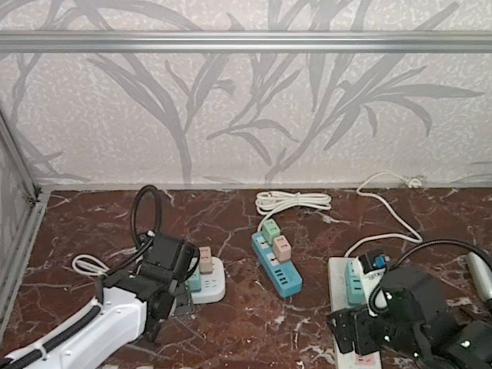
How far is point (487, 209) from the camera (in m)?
1.21
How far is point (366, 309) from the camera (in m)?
0.73
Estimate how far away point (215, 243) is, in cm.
114.1
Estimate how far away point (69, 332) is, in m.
0.54
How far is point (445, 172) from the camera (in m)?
1.28
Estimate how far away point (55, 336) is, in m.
0.53
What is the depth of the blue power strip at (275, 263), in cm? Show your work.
Endpoints: (257, 231), (293, 295)
Physical size ≈ 16.6 cm
Apparent size = √((293 − 257)² + (295 − 231)²) = 73 px
Focal length ≈ 500 px
Depth = focal length × physical size ÷ apparent size = 500 × 16.6 ÷ 73 = 113.7 cm
